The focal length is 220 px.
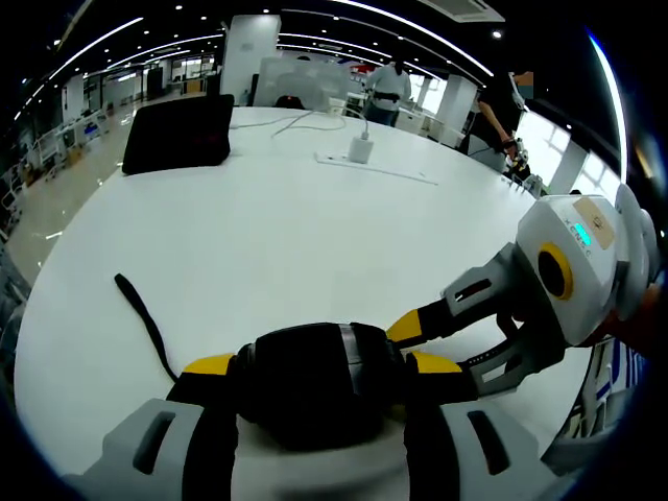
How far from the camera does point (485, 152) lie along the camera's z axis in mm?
1048

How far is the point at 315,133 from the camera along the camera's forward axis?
22.07 inches

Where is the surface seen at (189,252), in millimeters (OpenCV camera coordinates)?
(-148, -3, 203)

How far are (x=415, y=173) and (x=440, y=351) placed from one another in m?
0.44

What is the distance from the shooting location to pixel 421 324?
14.2cm

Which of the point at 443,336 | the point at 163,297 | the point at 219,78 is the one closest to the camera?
the point at 443,336

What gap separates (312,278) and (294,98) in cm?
97.6

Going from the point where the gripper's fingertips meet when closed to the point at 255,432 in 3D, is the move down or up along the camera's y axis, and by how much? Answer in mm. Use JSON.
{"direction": "down", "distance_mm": 63}

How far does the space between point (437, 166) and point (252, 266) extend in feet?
2.17

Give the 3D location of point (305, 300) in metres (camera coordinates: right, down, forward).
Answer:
(-0.020, 0.041, 0.195)

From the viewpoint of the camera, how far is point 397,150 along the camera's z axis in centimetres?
60.5

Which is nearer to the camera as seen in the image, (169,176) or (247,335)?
(247,335)

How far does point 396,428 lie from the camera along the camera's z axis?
121mm

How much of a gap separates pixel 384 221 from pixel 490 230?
292 mm

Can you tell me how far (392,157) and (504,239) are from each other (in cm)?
36.2

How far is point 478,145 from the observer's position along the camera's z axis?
1.05 metres

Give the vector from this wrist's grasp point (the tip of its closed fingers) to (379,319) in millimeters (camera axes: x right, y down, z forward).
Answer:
(44, 2, 79)

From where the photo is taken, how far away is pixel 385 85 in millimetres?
2110

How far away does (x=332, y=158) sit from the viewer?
431 mm

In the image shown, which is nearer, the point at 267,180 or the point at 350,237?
the point at 350,237

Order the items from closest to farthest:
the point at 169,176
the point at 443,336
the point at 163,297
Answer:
the point at 443,336 → the point at 163,297 → the point at 169,176

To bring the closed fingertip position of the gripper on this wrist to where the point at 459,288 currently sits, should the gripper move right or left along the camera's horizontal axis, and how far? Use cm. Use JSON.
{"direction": "right", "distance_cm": 9.0}

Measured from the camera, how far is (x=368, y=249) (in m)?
0.26

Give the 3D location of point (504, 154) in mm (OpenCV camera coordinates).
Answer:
(1209, -681, 1029)

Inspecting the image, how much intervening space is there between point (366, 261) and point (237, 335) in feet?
0.51

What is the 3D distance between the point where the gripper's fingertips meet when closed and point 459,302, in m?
0.09

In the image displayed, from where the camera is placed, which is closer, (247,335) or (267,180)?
(247,335)
